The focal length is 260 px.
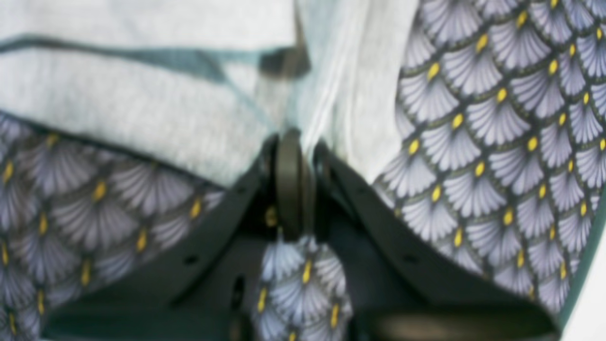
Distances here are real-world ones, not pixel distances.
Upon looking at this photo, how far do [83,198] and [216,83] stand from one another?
7.4cm

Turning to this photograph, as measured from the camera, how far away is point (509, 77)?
0.13 metres

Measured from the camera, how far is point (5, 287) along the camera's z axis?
108mm

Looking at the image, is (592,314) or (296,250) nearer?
(296,250)

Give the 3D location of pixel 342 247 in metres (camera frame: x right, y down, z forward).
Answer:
(0.013, 0.025, 0.086)

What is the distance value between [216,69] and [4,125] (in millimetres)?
84

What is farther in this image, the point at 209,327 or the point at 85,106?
the point at 85,106

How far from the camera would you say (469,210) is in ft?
0.46

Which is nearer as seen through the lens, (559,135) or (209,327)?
(209,327)

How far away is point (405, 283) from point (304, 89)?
0.283 feet

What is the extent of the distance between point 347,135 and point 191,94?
0.07 meters

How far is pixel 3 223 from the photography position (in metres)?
0.10

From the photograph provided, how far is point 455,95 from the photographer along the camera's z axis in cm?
13.1

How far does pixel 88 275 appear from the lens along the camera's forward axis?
0.11m

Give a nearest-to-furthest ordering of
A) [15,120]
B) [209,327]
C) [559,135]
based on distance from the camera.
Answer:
1. [209,327]
2. [15,120]
3. [559,135]

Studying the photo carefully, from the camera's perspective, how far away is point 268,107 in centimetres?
11.3

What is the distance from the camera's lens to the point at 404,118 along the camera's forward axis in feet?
0.42

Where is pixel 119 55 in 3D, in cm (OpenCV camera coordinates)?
(-7.3, -4.5, 10.1)

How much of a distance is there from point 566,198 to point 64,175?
25.8 cm

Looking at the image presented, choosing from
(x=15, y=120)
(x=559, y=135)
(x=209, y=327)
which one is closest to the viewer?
(x=209, y=327)

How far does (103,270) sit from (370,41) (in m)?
0.15

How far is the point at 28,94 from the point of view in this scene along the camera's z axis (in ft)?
0.32

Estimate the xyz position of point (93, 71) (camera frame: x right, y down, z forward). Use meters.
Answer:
(-0.083, -0.039, 0.101)
